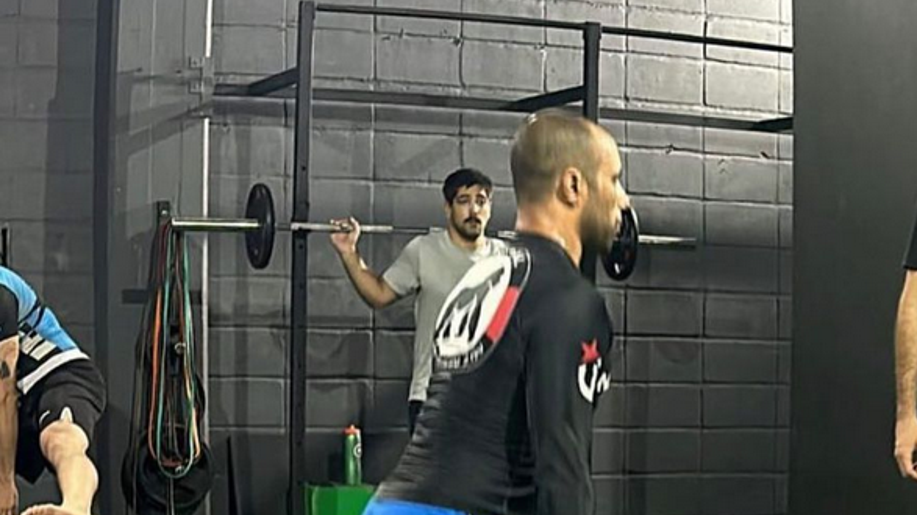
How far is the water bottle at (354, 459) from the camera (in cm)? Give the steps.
Edge pixels: (353, 424), (353, 486)
Actual span ≈ 25.2 cm
Span in the image = 486 - 424 = 62 px
Focal length ≈ 2030 px
Distance from the camera = focal length × actual span / span in the image = 2030 × 25.2 / 62 = 825.1 cm
